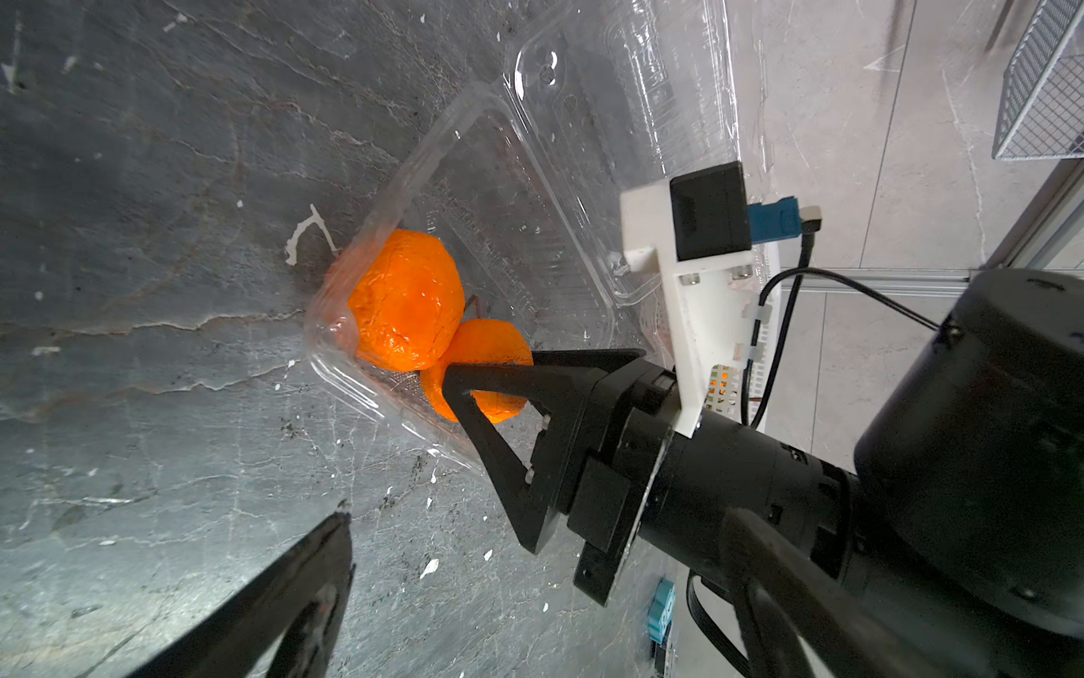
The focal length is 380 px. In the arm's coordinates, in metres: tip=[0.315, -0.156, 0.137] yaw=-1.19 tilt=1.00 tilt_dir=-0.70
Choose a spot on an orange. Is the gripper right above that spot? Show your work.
Orange: at (404, 302)
Going straight down, the gripper lands at: (315, 437)
Offset right in the picture ≈ 0.016 m
Offset up in the picture ≈ 0.056 m
Picture right, in the arm's axes = (cos(yaw), sin(yaw)) = (cos(-1.19), sin(-1.19)) = (0.372, -0.928)
Picture up, in the arm's axes = (-sin(yaw), cos(yaw)) = (0.928, 0.372)
Move = offset right × picture right + offset up × picture up = 0.016 × (0.372, -0.928) + 0.056 × (0.928, 0.372) = (0.058, 0.006) m
Target = tip + move = (0.315, -0.156) + (0.058, 0.006) = (0.373, -0.150) m
Length of the move = √(0.058² + 0.006²) = 0.058 m
Lined up (within 0.02 m)? 0.058 ≥ 0.02, so no
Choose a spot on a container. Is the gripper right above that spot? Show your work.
Container: at (532, 224)
Going straight down, the gripper lands at: (315, 437)
Offset right in the picture ≈ 0.149 m
Offset up in the picture ≈ 0.107 m
Picture right, in the arm's axes = (cos(yaw), sin(yaw)) = (cos(-1.19), sin(-1.19)) = (0.372, -0.928)
Picture up, in the arm's axes = (-sin(yaw), cos(yaw)) = (0.928, 0.372)
Move = offset right × picture right + offset up × picture up = 0.149 × (0.372, -0.928) + 0.107 × (0.928, 0.372) = (0.155, -0.098) m
Target = tip + move = (0.315, -0.156) + (0.155, -0.098) = (0.470, -0.254) m
Length of the move = √(0.155² + (-0.098)²) = 0.183 m
Lined up (within 0.02 m)? 0.183 ≥ 0.02, so no
